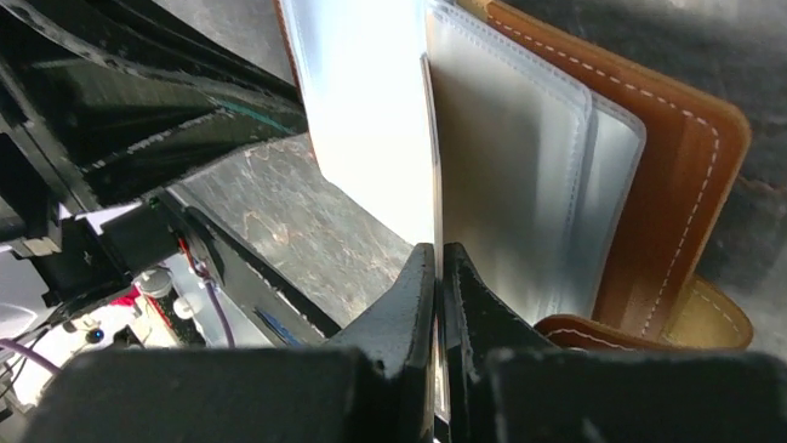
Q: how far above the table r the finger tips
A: 0.9 inches.
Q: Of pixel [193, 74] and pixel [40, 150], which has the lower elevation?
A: Pixel [193, 74].
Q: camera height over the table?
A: 3.7 inches.
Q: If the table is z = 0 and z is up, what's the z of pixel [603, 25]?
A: 0.0 inches.
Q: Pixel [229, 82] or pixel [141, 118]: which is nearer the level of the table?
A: Pixel [229, 82].
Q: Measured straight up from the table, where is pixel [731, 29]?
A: 0.0 inches.
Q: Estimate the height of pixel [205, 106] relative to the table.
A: 1.6 inches.
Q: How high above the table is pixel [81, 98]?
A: 2.9 inches.
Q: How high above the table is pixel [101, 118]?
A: 2.8 inches.
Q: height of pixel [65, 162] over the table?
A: 3.4 inches.
